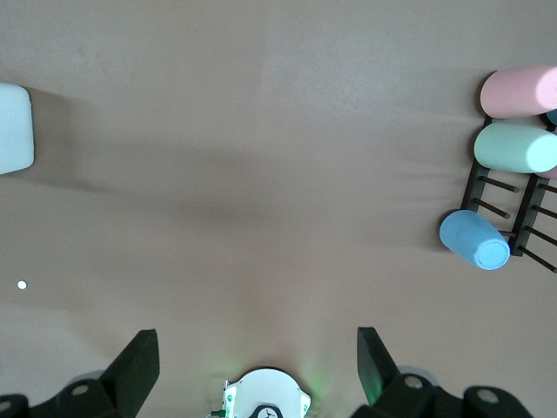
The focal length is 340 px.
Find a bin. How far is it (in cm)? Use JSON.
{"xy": [15, 126], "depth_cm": 53.7}
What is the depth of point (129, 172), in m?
0.613
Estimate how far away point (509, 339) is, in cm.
68.8
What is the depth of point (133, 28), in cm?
54.1
